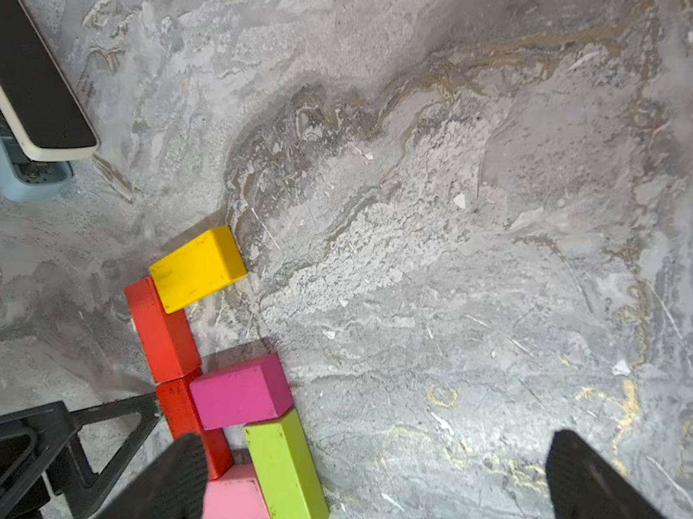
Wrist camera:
[request] Which way, up or down in the wrist camera picture, should the jaws move so they point straight at the light pink block located at 235,501?
[reply] Down
[request] With 4 centimeters more along my pointing direction, would I still be short of the light pink block located at 235,501? (yes/no)
[reply] Yes
[request] Right or left: which way to slide the gripper toward the yellow block located at 190,273?
[reply] Left
[request] Teleop check — nudging the hand 8 centimeters forward, would it still be short of the yellow block located at 190,273? (yes/no)
[reply] Yes
[request] How far to the side of the end effector does the light pink block located at 235,501 lie (cm)?
[reply] 8.8 centimeters to the left
